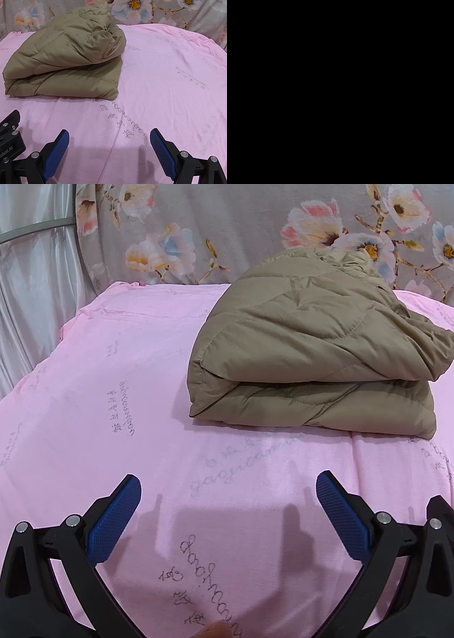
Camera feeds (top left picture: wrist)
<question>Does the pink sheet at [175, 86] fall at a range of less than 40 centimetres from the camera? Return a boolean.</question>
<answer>true</answer>
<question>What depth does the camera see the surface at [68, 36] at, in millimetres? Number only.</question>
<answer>151</answer>
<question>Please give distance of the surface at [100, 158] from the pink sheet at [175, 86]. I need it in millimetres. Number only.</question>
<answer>186</answer>
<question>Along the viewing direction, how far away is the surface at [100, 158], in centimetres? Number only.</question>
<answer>11.3</answer>
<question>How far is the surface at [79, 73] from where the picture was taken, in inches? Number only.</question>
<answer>6.6</answer>
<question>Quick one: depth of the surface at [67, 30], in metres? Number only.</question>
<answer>0.167</answer>
